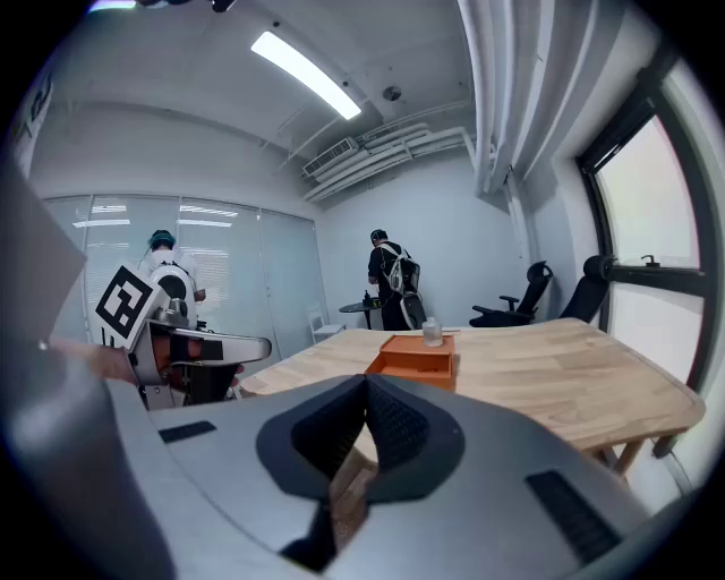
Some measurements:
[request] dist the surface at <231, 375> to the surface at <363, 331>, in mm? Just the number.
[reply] 992
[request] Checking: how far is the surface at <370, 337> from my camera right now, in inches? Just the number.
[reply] 38.0
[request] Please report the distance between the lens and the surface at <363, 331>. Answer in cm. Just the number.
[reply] 111.4
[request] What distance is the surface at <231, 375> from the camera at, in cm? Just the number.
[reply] 14.8
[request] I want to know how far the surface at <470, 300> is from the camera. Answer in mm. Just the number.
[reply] 2046
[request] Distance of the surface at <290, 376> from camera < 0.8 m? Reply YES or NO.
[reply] YES
